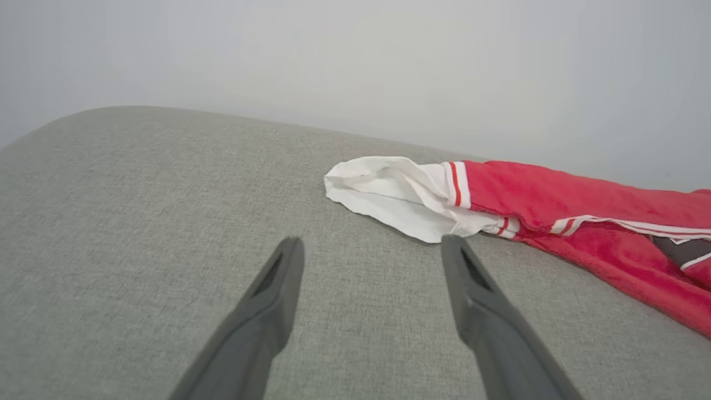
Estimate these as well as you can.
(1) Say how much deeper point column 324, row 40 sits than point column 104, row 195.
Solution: 0.18 metres
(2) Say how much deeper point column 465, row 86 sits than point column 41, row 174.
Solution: 0.19 metres
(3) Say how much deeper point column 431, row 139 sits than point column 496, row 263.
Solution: 0.28 metres
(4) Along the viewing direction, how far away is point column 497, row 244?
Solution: 0.26 metres
